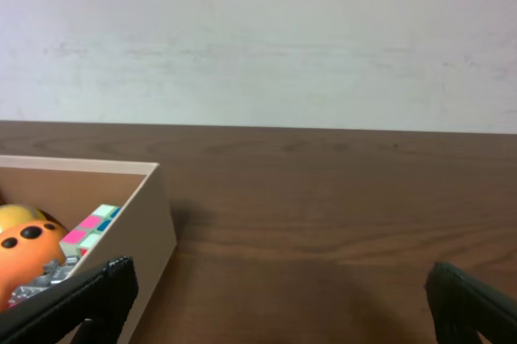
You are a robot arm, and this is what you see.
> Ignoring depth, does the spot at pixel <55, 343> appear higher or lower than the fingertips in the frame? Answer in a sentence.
In the frame, the spot at pixel <55, 343> appears lower than the fingertips.
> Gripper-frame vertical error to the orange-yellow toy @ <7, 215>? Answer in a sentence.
You'd move 89 millimeters down.
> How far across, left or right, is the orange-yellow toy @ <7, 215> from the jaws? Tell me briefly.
From here, 259 millimeters left.
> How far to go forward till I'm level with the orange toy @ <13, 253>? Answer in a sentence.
I'd say 120 millimeters.
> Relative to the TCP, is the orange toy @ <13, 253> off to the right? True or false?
False
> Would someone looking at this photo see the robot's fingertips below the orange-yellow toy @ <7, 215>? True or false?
True.
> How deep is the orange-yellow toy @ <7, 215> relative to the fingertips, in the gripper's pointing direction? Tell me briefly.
Around 175 millimeters to go.
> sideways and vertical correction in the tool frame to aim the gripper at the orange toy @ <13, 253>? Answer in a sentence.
Move the gripper 209 millimeters left and 89 millimeters down.
